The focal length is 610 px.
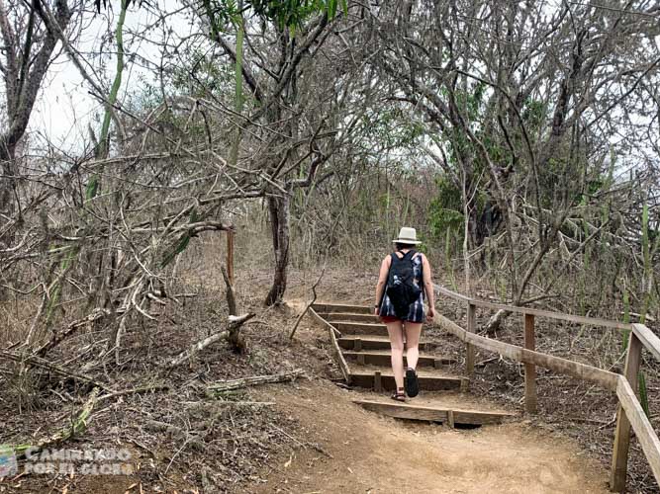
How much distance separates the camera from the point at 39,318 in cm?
410

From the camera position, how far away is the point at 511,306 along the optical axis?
20.0 feet

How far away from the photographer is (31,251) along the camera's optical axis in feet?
13.6

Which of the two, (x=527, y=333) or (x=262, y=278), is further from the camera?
(x=262, y=278)

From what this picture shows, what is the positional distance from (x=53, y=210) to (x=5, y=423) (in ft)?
5.52

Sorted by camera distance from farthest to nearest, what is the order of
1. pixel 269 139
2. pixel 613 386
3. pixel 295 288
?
pixel 295 288
pixel 269 139
pixel 613 386

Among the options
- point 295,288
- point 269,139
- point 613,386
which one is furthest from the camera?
point 295,288

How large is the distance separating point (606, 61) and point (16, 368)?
7.24m

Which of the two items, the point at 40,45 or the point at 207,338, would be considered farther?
the point at 40,45

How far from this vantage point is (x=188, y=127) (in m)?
5.79

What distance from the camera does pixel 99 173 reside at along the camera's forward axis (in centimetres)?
442

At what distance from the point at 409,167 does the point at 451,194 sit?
172 cm

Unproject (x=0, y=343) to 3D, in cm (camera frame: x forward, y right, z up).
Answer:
(427, -230, -67)

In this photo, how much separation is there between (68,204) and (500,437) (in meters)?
3.91

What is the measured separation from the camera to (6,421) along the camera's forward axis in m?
3.49

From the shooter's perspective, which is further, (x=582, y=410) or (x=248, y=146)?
(x=248, y=146)

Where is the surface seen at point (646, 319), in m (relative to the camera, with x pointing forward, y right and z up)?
(5.94, 3.08, -0.71)

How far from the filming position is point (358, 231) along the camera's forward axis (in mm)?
13358

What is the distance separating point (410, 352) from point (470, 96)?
487 centimetres

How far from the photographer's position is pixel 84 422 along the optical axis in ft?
10.4

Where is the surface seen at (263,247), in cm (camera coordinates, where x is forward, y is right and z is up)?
(1239, -134, -1)

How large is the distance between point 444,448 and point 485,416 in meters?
1.03

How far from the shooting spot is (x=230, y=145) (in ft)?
20.6
